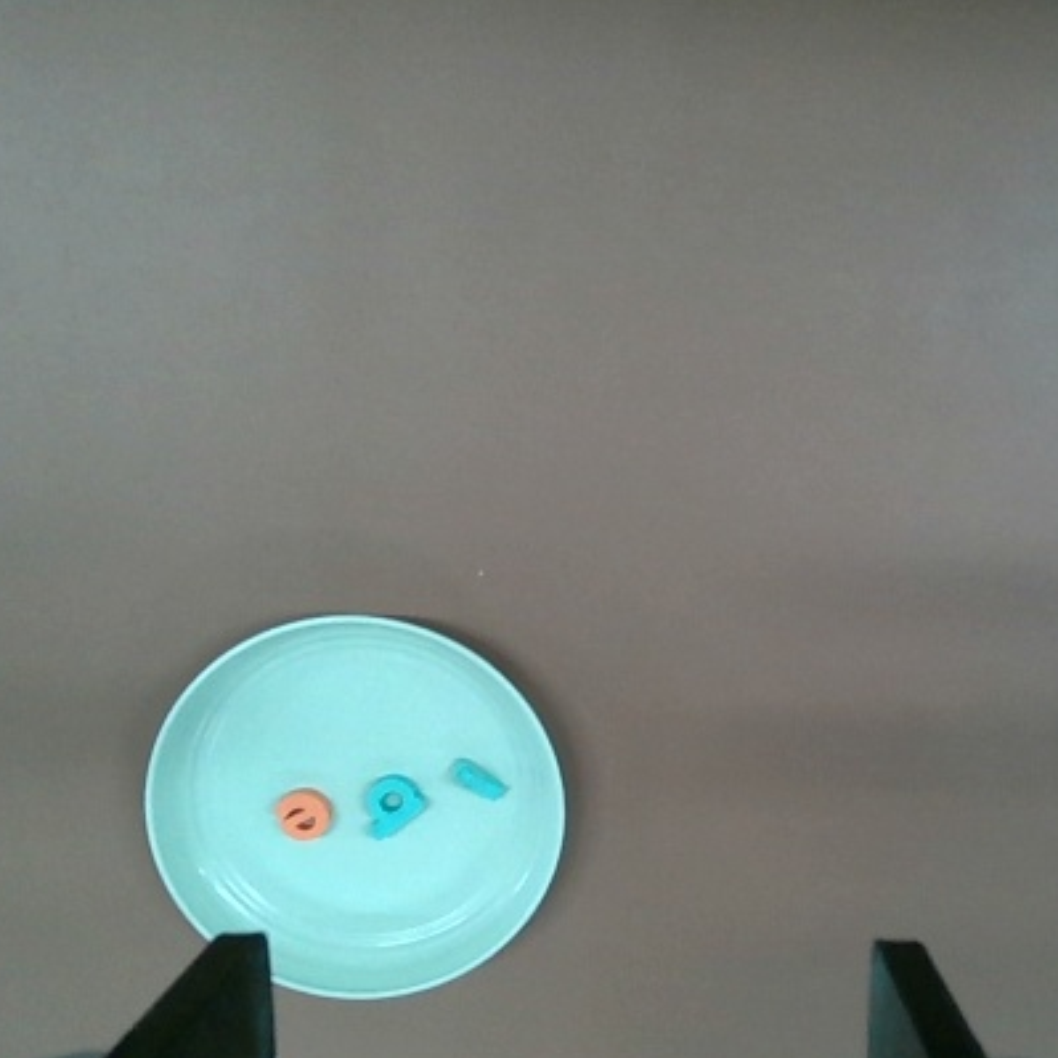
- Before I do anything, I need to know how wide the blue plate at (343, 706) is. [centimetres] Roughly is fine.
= 20
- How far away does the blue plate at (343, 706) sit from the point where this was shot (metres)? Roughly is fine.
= 0.50
